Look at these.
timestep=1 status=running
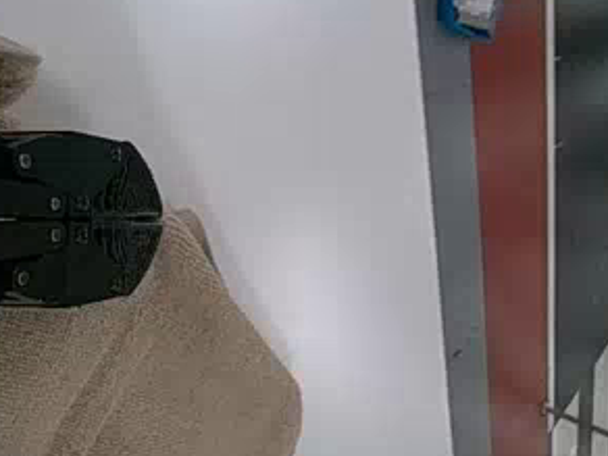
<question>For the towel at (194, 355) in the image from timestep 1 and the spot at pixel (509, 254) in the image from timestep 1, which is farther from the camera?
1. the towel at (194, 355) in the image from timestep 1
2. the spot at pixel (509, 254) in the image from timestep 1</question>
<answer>2</answer>
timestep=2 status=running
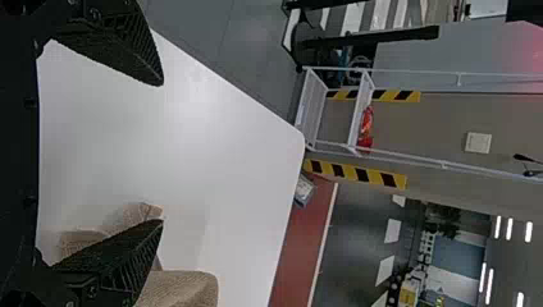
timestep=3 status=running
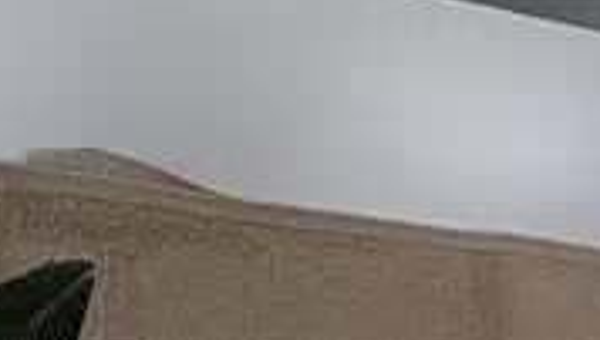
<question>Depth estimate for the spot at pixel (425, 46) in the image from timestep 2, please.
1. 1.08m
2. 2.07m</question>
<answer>2</answer>
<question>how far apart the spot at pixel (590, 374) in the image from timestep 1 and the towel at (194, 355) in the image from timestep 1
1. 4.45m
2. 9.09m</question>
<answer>1</answer>
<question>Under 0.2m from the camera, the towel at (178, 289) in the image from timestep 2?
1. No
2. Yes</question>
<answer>1</answer>
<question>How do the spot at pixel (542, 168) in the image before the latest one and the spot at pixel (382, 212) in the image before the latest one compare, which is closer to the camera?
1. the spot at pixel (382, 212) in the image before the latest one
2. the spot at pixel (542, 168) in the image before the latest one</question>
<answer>2</answer>
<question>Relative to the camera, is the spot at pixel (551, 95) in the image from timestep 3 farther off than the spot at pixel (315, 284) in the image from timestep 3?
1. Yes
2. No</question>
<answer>1</answer>
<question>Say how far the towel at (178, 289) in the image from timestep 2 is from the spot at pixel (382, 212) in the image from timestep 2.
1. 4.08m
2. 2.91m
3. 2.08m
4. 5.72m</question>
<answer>4</answer>
